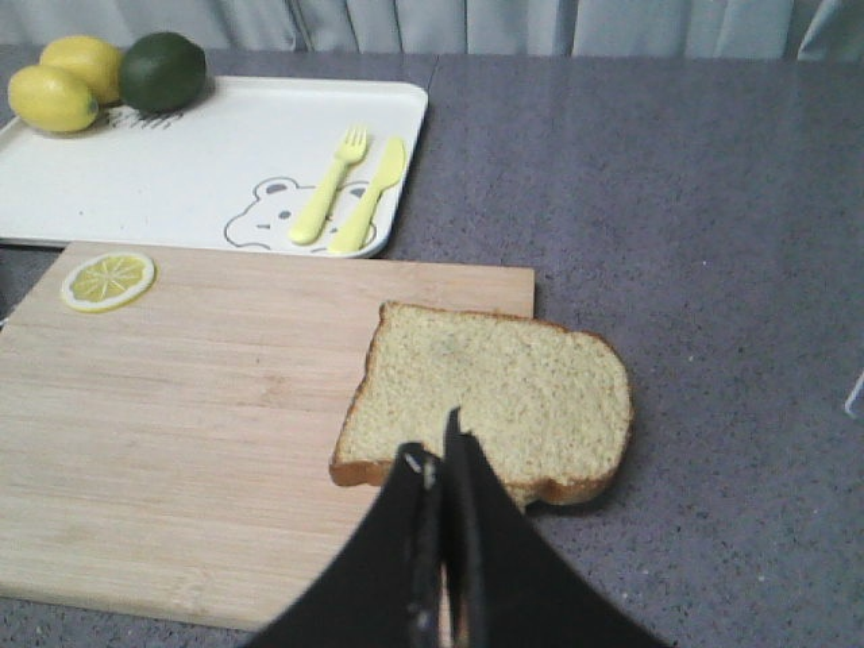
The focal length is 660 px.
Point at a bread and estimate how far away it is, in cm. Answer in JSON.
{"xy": [542, 390], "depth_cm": 34.4}
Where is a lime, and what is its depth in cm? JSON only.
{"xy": [164, 68], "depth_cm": 60.1}
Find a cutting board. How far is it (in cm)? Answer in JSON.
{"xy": [172, 419], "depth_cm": 36.2}
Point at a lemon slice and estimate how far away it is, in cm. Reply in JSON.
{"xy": [105, 282], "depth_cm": 43.9}
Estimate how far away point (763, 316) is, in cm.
42.1
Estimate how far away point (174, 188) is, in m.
0.546
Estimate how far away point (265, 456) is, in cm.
34.3
